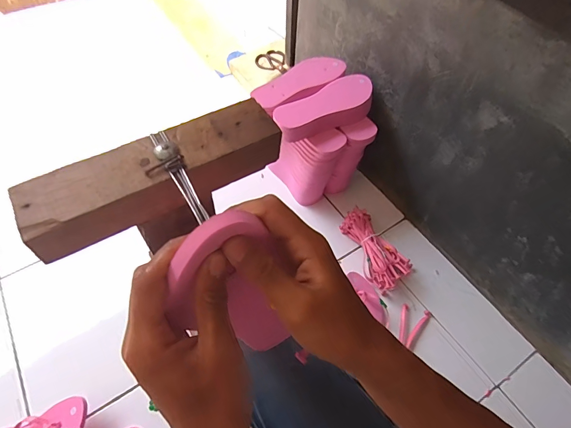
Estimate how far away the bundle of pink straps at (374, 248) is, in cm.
86.4
